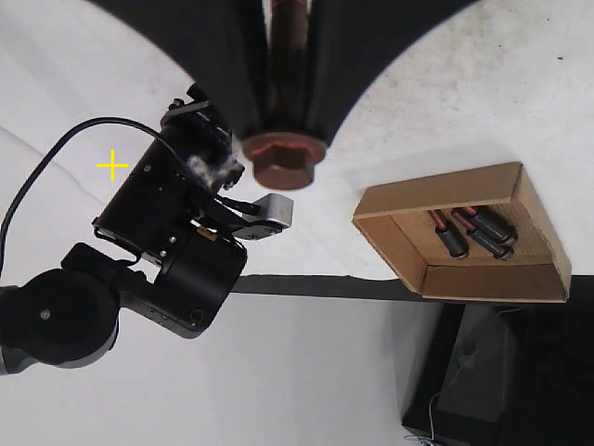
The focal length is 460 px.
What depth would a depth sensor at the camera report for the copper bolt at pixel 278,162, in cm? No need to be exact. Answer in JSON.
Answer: {"answer_cm": 10}
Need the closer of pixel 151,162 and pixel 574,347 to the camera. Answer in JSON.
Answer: {"answer": "pixel 151,162"}
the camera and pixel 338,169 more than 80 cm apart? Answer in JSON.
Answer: {"answer": false}
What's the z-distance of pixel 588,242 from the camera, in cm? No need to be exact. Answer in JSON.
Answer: {"answer_cm": 41}
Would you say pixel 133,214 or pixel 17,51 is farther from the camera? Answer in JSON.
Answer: {"answer": "pixel 17,51"}
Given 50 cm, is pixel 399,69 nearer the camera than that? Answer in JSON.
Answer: {"answer": true}
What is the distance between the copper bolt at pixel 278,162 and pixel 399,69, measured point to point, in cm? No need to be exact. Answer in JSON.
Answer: {"answer_cm": 28}
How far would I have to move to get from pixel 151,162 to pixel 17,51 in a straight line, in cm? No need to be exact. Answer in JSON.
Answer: {"answer_cm": 32}
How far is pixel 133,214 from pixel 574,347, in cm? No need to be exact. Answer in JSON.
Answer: {"answer_cm": 143}
